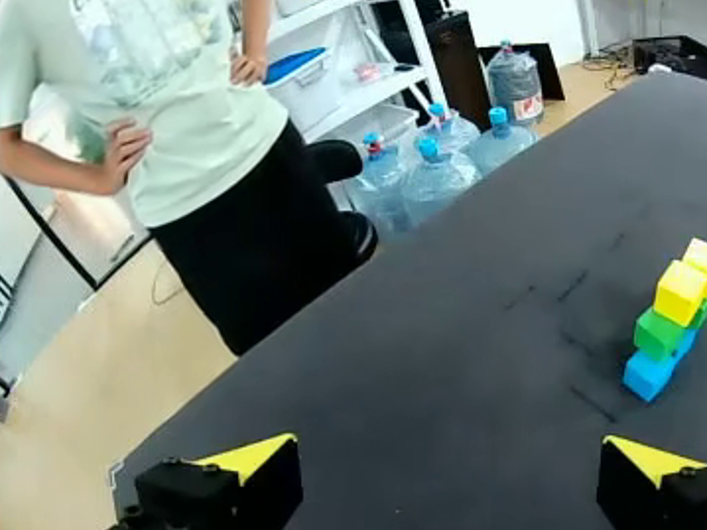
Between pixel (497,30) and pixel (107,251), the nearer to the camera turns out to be pixel (497,30).
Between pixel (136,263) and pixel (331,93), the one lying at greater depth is pixel (136,263).
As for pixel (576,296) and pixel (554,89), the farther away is pixel (554,89).
